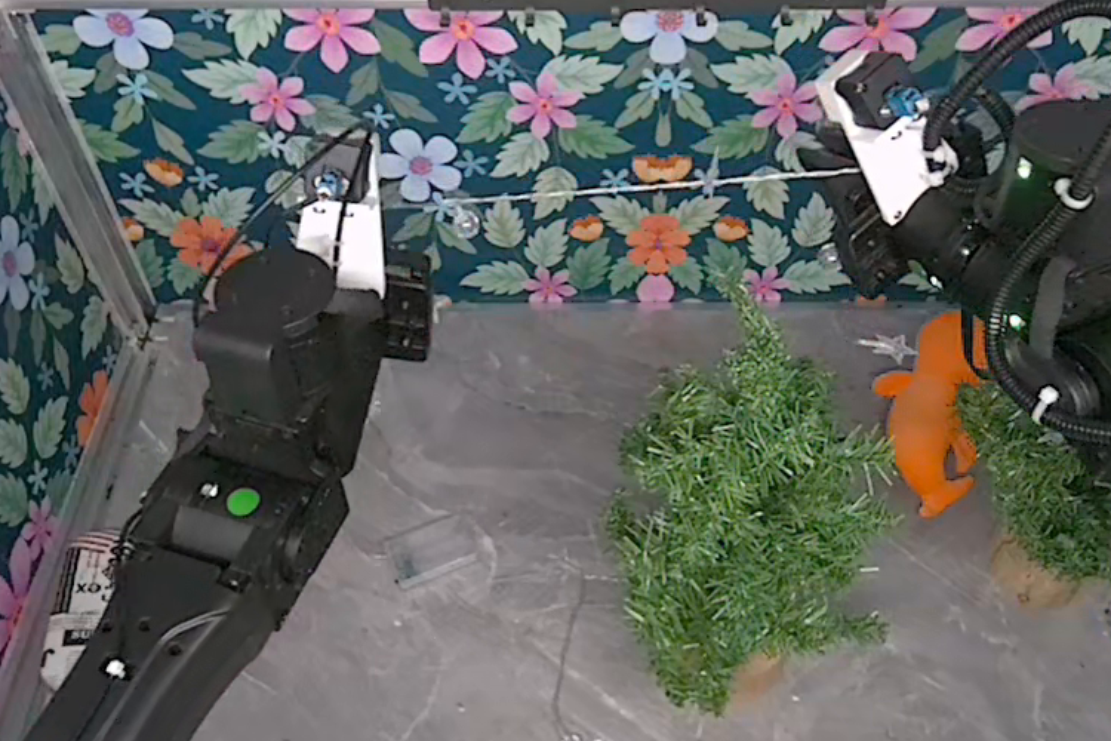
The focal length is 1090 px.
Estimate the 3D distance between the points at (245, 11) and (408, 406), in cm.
40.9
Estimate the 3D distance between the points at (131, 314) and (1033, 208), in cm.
103.5
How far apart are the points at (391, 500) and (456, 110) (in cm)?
38.8
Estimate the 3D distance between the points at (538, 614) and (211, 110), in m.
0.578
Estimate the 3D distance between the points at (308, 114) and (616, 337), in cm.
40.5
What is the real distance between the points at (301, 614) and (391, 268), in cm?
48.3
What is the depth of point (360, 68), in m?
1.031
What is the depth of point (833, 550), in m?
0.751
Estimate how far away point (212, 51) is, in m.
1.015
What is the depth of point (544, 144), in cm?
110.4
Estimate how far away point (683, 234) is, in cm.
119.0
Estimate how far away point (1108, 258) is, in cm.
52.6
